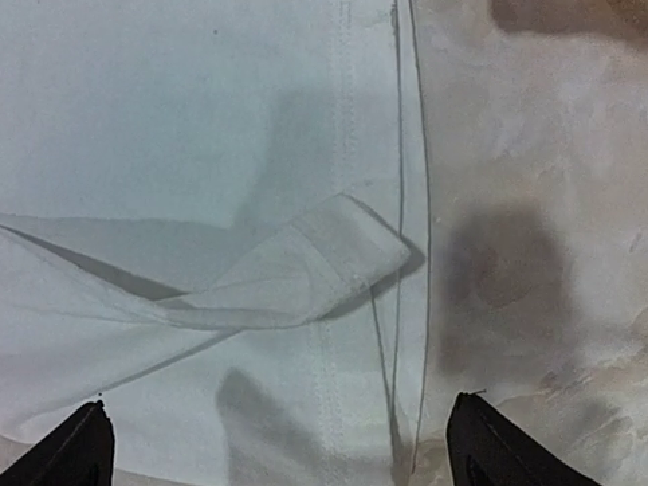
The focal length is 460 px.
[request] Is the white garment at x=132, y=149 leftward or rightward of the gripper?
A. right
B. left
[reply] B.
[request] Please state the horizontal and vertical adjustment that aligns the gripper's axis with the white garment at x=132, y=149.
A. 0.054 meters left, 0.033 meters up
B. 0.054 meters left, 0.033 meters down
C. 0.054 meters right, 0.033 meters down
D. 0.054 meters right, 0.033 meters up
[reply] A.
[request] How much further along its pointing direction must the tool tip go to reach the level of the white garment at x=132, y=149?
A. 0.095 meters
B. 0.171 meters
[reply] A.
